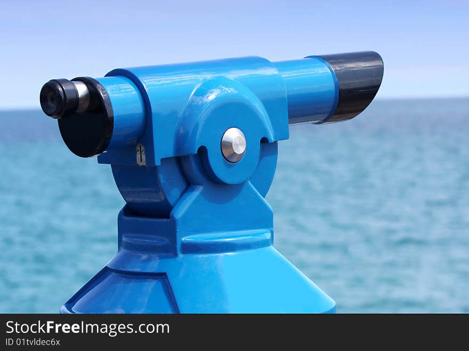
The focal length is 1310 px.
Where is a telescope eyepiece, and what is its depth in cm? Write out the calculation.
Position in the image: (64, 98)
Endpoints: (39, 100), (89, 95)
Apparent size = √((89 - 39)² + (100 - 95)²) = 50 px
True size ≈ 6.9 cm
Depth = focal length × true size / apparent size = 1310 × 6.9 / 50 = 180.8 cm
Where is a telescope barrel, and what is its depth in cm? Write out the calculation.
Position in the image: (175, 83)
Endpoints: (45, 112), (380, 75)
Apparent size = √((380 - 45)² + (112 - 75)²) = 337 px
True size ≈ 48.9 cm
Depth = focal length × true size / apparent size = 1310 × 48.9 / 337 = 190.1 cm
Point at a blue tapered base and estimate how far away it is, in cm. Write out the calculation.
Position in the image: (201, 286)
Endpoints: (61, 309), (331, 298)
Apparent size = √((331 - 61)² + (309 - 298)²) = 270 px
True size ≈ 39.2 cm
Depth = focal length × true size / apparent size = 1310 × 39.2 / 270 = 190.2 cm
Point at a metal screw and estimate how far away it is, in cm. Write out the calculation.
Position in the image: (233, 145)
Endpoints: (233, 162), (234, 127)
Apparent size = √((234 - 233)² + (162 - 127)²) = 35 px
True size ≈ 4.9 cm
Depth = focal length × true size / apparent size = 1310 × 4.9 / 35 = 183.4 cm
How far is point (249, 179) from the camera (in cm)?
196.7
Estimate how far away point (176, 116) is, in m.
1.88
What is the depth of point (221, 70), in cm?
194.9
